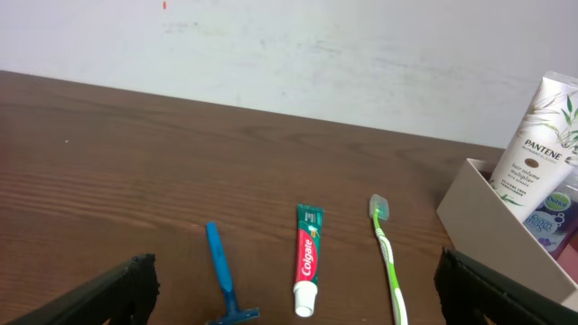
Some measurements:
**Question:** Were the toothbrush handle at 394,288 exchanged with an item placed at the very middle of the picture, in which direction, right or left, would the item be carried? Format: JSON
**Answer:** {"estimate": "right"}

**Question:** Which way, rightward or leftward in the camera's view, must the toothbrush handle at 394,288 be slid to knock into the blue plastic razor at 226,279? Format: JSON
**Answer:** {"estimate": "leftward"}

